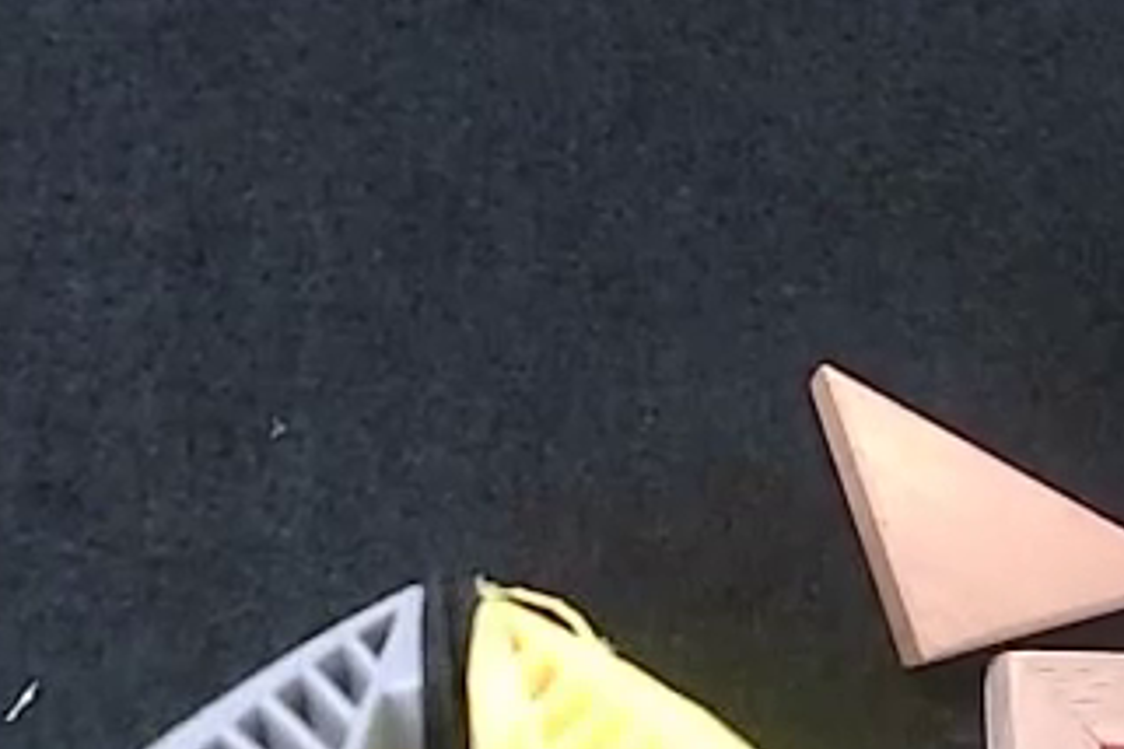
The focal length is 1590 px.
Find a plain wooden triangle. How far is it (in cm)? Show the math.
Position in the image: (968, 523)
Edges: (907, 666), (1015, 470)
Span in the image = √((1015 − 907)² + (666 − 470)²) = 224 px
Real span ≈ 2.5 cm
Depth = focal length × real span ÷ span in the image = 1590 × 2.5 ÷ 224 = 17.7 cm
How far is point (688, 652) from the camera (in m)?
0.174
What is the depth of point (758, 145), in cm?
19.7
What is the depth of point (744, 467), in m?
0.182
